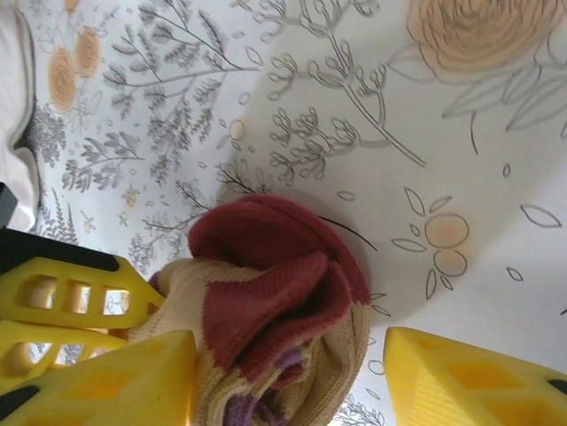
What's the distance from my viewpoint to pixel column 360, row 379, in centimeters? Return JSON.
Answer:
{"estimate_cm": 13.2}
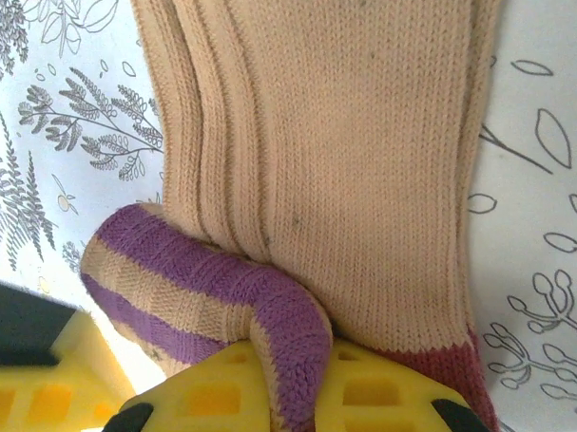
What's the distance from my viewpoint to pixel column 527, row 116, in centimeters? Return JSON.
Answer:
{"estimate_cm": 6.8}
